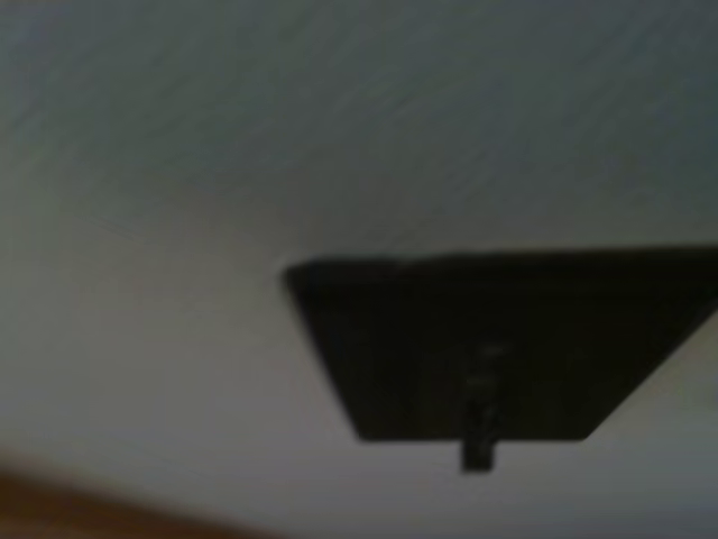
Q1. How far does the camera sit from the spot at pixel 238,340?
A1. About 14.1 centimetres.

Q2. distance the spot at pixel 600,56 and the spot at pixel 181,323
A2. Estimated: 9.2 centimetres.

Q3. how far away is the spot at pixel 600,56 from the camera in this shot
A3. The depth is 7.9 centimetres.

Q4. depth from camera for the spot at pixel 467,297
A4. Depth: 11.6 centimetres.

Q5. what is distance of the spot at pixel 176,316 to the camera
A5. Estimated at 13.1 centimetres.

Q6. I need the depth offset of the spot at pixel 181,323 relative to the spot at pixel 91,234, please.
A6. The gap is 2.7 centimetres.

